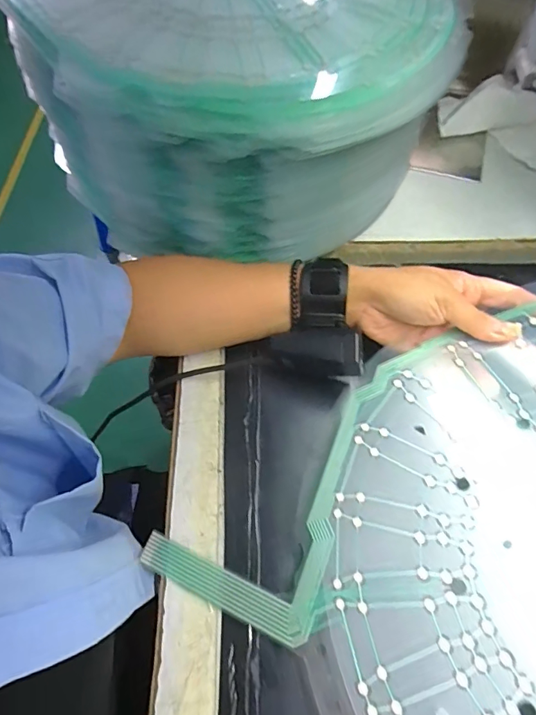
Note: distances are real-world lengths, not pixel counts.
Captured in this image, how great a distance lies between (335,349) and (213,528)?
0.510 feet

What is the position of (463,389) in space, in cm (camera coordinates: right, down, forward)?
(13.7, 2.2, 31.7)

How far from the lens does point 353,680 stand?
0.26 metres

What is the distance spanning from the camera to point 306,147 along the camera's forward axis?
302 millimetres

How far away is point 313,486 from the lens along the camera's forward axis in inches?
12.27

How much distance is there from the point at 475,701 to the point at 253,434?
0.647ft

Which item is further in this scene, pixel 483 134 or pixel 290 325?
pixel 483 134

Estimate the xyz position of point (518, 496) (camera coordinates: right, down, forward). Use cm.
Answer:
(15.4, 8.4, 28.0)

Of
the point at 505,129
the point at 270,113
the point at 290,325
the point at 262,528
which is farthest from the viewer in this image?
the point at 505,129

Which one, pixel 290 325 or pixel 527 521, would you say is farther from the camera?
pixel 290 325

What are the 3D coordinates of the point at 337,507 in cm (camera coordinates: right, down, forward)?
(4.6, 10.0, 30.0)

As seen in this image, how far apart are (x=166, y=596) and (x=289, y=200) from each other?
30.4 cm

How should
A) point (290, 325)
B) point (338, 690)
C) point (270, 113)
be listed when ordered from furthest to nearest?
point (290, 325), point (270, 113), point (338, 690)

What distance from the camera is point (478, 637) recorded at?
10.06 inches

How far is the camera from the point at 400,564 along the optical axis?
27.8 cm

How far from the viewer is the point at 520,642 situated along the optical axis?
251 mm

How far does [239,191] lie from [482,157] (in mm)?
348

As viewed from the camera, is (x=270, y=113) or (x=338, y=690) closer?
(x=338, y=690)

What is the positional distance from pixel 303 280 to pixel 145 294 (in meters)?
0.12

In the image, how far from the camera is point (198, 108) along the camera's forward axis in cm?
28.3

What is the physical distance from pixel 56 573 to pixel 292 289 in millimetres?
239

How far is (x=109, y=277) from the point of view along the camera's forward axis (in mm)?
335

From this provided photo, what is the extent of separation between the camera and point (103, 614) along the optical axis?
0.794 ft
